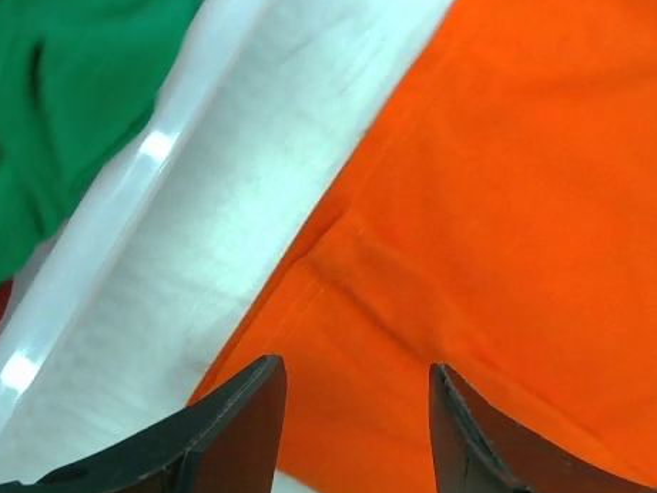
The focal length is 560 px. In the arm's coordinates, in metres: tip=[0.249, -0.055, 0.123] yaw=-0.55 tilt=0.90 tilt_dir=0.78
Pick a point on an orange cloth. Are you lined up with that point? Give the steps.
Orange cloth: pixel (580, 211)
Where the gripper would land if it went straight down: (297, 342)
Gap right in the picture ≈ 0.146 m
Gap up in the picture ≈ 0.065 m
Picture right, in the arm's axes = (cos(yaw), sin(yaw)) = (cos(-0.55), sin(-0.55)) = (0.853, -0.523)
Picture up, in the arm's axes = (-sin(yaw), cos(yaw)) = (0.523, 0.853)
Move = gap right × picture right + gap up × picture up = 0.146 × (0.853, -0.523) + 0.065 × (0.523, 0.853) = (0.159, -0.021) m
Goal = tip + move = (0.249, -0.055) + (0.159, -0.021) = (0.408, -0.076) m
Distance to move = √(0.159² + (-0.021)²) = 0.160 m
Lined up (within 0.02 m)? 0.160 ≥ 0.02, so no
